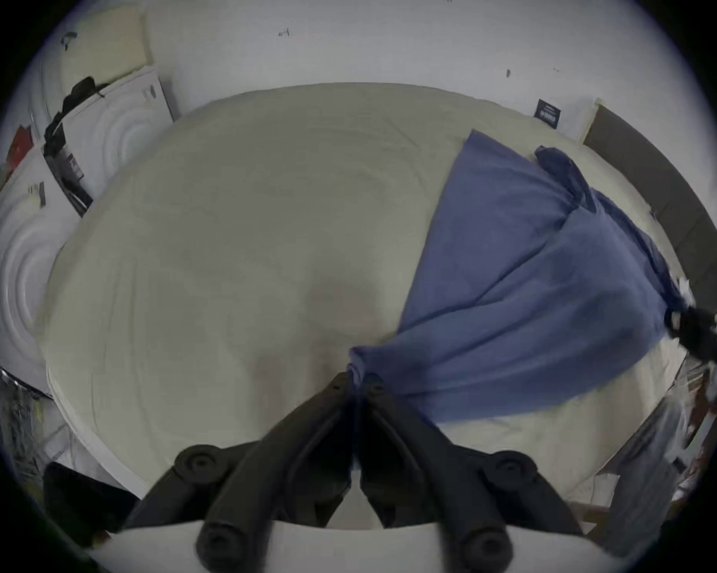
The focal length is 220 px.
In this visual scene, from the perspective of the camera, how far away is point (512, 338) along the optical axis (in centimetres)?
16.4

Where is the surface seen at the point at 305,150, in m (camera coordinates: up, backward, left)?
(0.178, -0.249, 0.070)

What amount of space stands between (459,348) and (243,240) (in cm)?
20.4

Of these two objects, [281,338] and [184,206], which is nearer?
[281,338]

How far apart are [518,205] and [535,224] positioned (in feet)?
0.10

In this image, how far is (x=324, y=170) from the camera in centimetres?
22.0

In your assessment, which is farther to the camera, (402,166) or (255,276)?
(402,166)

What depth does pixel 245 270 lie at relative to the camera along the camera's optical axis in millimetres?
162

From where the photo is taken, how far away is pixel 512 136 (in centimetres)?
34.4

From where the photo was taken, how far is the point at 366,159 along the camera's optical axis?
0.760 feet

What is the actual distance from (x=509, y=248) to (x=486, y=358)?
11.3 cm

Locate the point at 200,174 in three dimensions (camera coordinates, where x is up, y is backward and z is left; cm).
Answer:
(16.3, -24.2, 23.2)

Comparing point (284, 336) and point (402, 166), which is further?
point (402, 166)

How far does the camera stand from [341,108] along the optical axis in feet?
1.18

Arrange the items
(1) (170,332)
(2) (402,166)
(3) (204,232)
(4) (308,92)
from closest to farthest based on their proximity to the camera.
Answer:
(1) (170,332)
(3) (204,232)
(2) (402,166)
(4) (308,92)

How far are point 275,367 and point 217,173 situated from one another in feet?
0.87

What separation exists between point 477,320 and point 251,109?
692mm

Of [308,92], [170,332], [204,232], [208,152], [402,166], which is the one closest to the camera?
[170,332]

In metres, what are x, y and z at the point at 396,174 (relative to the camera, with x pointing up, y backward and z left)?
(0.119, -0.215, -0.040)

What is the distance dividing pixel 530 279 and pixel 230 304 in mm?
271

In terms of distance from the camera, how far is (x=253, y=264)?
16.4 centimetres

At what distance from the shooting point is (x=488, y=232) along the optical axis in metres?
0.19

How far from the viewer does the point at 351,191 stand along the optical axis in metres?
0.20
